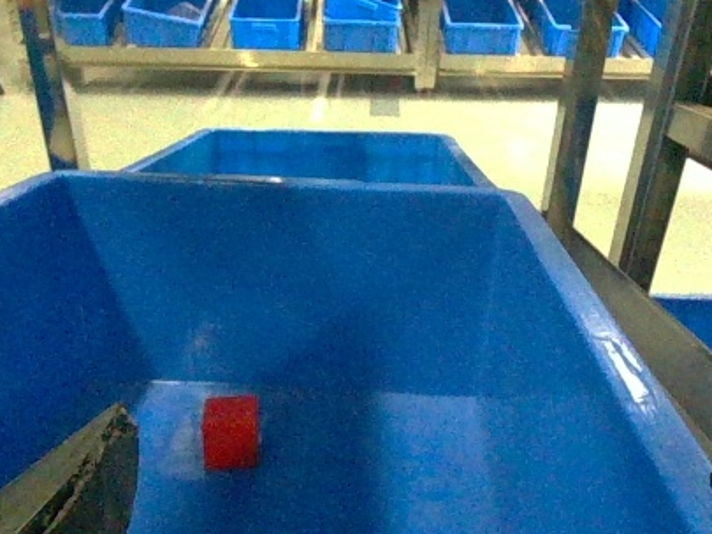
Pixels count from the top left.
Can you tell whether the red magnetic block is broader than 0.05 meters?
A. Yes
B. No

B

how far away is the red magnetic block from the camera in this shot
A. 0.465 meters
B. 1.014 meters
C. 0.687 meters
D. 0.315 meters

A

